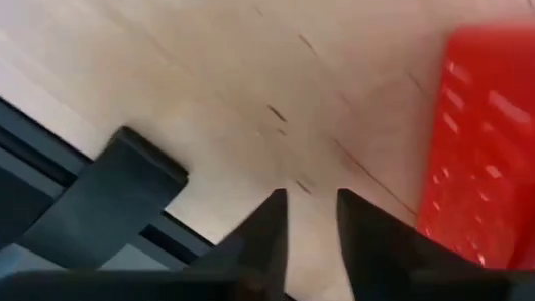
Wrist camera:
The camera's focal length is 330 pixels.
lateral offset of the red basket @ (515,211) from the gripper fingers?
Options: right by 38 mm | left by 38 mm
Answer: right by 38 mm
